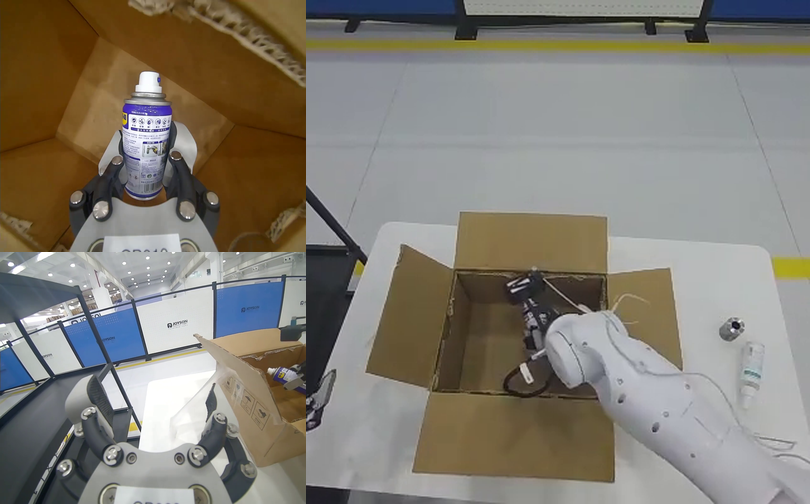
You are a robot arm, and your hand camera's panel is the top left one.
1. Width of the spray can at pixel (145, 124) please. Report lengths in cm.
4.3
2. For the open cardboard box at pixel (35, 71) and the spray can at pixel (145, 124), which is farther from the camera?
open cardboard box
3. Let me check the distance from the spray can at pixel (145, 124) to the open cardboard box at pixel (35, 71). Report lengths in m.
0.168
